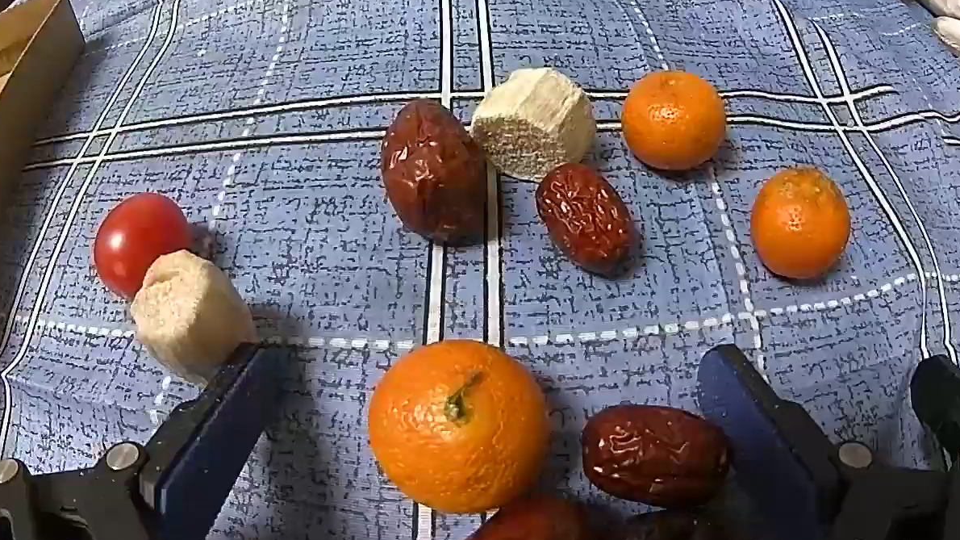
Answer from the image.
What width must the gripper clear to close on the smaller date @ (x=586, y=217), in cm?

Best guess: 2.0 cm.

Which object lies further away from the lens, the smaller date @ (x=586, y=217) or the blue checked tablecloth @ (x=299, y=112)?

The blue checked tablecloth is more distant.

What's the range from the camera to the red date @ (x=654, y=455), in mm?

83 mm from the camera.

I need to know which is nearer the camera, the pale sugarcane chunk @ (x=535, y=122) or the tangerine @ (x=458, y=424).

The tangerine sits closer.

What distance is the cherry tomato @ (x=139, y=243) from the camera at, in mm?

106 mm or so.

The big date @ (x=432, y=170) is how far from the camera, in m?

About 0.120 m.

